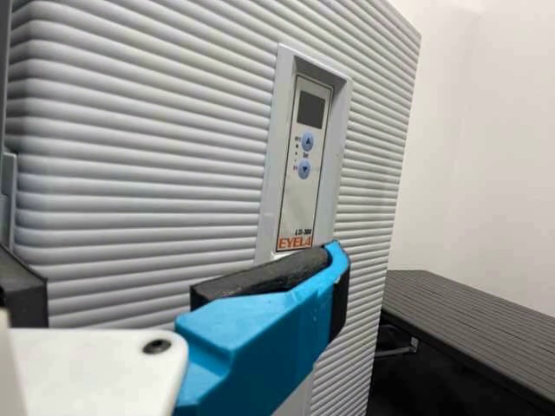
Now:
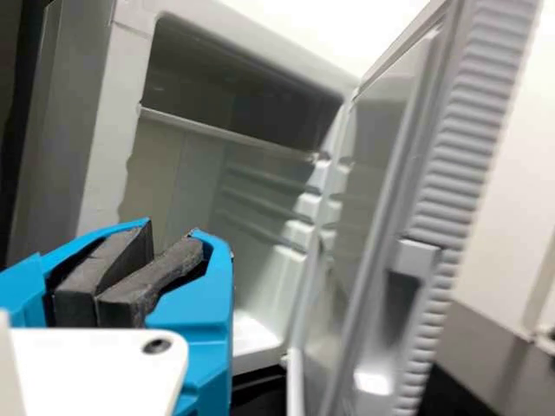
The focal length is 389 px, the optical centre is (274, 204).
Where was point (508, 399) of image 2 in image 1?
out of view
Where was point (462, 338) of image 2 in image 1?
[530, 345]
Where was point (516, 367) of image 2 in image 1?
out of view
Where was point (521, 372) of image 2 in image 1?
out of view
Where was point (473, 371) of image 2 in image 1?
out of view
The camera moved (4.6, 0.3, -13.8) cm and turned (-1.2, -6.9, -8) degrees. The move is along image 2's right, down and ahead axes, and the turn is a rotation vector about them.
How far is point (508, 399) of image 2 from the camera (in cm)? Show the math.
In image 1: out of view, so can't triangulate
Depth ~ 39.2 cm
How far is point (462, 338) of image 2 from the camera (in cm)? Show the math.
In image 1: (530, 345)
Lens distortion: small
Corrected for the turn = (530, 345) rotated by (1.2, 6.9, 8) degrees = (576, 388)
Shift in x = 576 - 462 = 114 px
Pixels from centre = 576 - 274 = 302 px
Depth = (focal length * move right - pixels from centre * move ahead) / shift = (389 * 4.6 - 302 * (-13.8)) / 114 = (1789.4 - (-4167.6)) / 114 = 5957 / 114 = 52.3 cm
